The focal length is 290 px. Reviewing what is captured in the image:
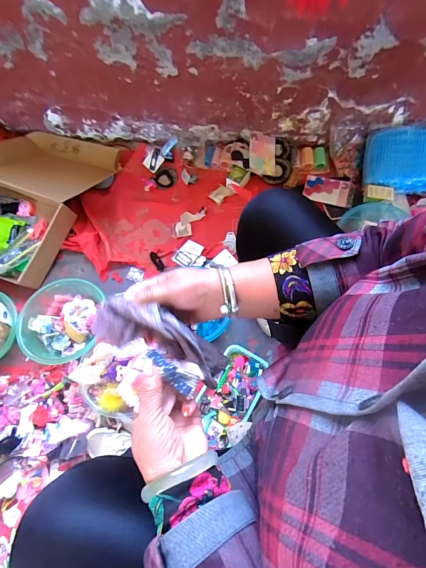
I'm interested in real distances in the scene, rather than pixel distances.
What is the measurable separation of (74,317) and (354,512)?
83.2 cm

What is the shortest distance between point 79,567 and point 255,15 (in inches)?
43.19

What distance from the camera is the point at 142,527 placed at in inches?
11.38

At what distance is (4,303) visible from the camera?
2.845ft

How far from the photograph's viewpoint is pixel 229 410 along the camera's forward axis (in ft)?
2.257

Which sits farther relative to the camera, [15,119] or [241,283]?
[15,119]

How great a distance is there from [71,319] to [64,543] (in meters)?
0.635

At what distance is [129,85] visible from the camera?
0.980 m

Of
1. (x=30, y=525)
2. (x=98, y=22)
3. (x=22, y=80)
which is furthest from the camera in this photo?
(x=22, y=80)

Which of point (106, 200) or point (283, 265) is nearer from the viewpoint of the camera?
point (283, 265)

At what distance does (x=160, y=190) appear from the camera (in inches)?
42.07

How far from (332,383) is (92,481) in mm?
286

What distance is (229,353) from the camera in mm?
775

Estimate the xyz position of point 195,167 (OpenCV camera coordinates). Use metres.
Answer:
(-0.060, -0.429, 1.117)

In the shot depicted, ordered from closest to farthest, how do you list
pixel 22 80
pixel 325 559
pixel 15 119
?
pixel 325 559
pixel 22 80
pixel 15 119

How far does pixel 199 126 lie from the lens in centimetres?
106.8

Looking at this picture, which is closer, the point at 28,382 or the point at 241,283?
the point at 241,283

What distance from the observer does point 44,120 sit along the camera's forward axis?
3.760 ft

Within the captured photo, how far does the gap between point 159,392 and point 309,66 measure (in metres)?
0.959

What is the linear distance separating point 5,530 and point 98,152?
1.145 m

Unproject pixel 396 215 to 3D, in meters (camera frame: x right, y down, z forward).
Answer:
(0.560, -0.203, 0.878)

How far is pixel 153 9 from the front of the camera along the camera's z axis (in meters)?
0.797

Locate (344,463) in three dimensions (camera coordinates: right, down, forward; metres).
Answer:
(0.078, 0.106, 0.164)
